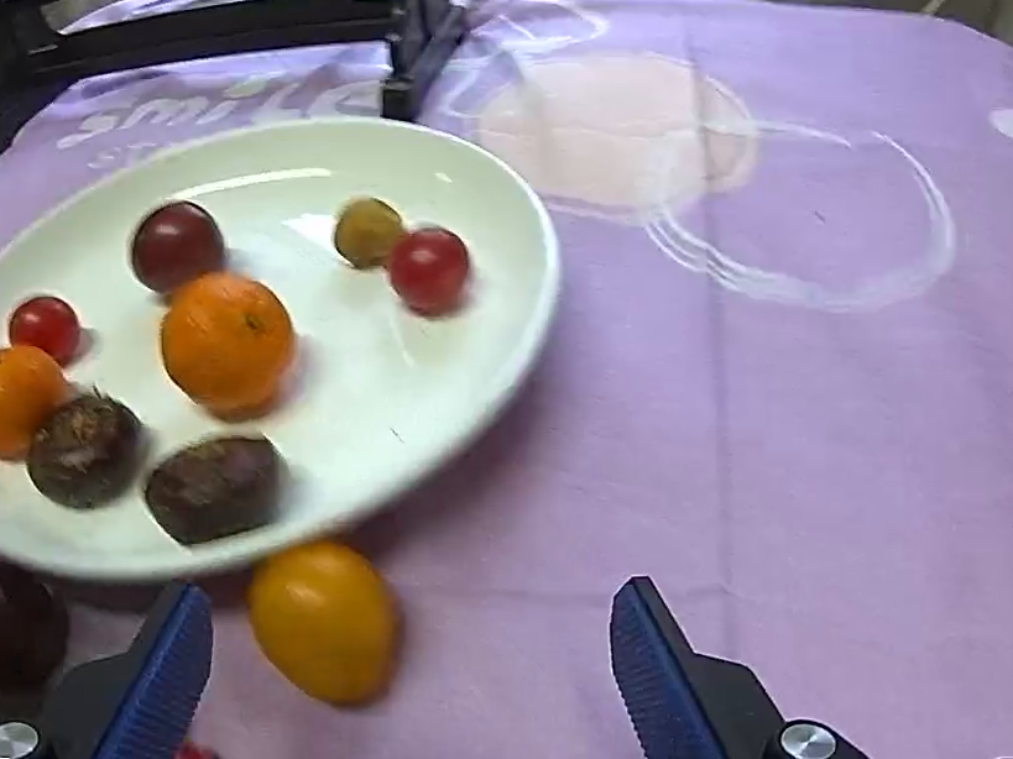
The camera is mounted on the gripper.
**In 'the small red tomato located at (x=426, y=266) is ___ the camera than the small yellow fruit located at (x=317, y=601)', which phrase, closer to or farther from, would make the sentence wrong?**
Closer to.

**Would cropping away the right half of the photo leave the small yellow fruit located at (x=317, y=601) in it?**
Yes.

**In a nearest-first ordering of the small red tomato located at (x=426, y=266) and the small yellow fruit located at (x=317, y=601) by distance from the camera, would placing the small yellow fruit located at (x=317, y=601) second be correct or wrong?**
Wrong.

